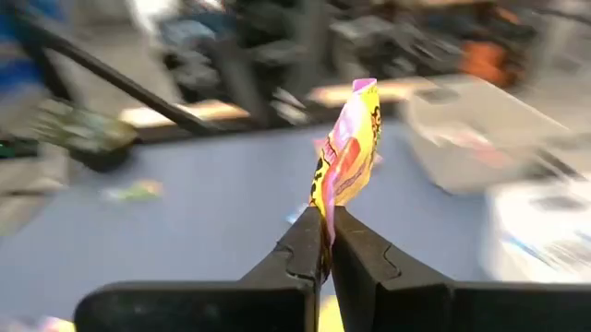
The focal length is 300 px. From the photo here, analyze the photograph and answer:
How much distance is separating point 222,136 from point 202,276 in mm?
321

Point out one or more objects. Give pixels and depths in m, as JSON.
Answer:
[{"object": "yellow packet", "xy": [348, 151], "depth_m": 0.096}]

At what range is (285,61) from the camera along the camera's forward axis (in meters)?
0.235

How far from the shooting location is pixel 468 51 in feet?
7.842

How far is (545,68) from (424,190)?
358.6 cm

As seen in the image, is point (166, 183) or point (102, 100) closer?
point (166, 183)

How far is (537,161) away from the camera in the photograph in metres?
0.356

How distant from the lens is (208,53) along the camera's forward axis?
0.232 metres

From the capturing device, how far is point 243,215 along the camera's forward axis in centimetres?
40.3

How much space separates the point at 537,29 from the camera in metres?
2.320

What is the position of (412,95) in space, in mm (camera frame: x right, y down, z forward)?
(190, -121, 495)

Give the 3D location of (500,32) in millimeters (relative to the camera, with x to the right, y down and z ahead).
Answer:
(1620, -1082, 2366)

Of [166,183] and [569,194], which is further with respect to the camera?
[166,183]

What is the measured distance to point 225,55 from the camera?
0.223 m

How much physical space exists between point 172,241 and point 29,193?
326 mm

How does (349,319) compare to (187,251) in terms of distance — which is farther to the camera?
(187,251)

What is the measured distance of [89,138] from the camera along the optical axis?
1.591ft

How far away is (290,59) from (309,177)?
248 millimetres
